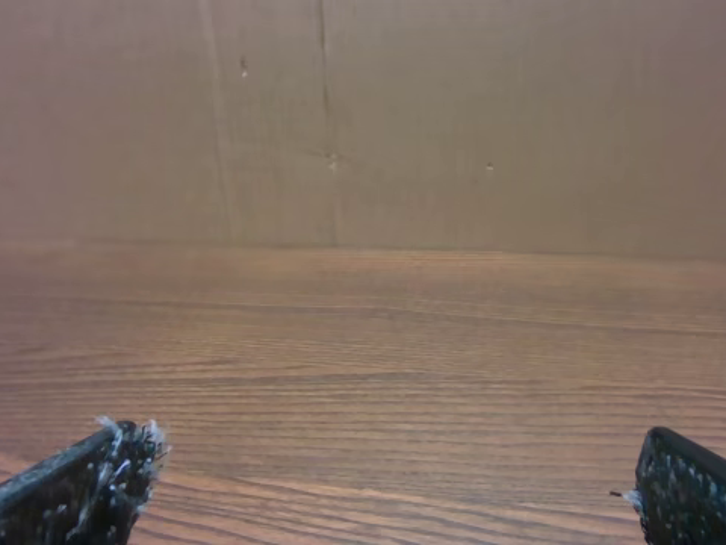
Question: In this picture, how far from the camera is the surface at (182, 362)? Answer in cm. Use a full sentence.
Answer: Looking through the camera, the surface at (182, 362) is about 44.5 centimeters away.

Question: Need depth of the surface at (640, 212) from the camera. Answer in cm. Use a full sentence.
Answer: The z-distance from the camera to the surface at (640, 212) is 56.3 centimeters.

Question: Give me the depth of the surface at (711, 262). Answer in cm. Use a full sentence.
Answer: The depth of the surface at (711, 262) is 55.6 centimeters.

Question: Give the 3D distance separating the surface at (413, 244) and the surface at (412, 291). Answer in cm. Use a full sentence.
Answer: The 3D distance between the surface at (413, 244) and the surface at (412, 291) comes to 11.6 centimeters.

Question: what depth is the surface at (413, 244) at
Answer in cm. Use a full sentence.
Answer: From where the picture was taken, the surface at (413, 244) is about 63.9 centimeters away.

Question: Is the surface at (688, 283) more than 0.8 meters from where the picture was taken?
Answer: No

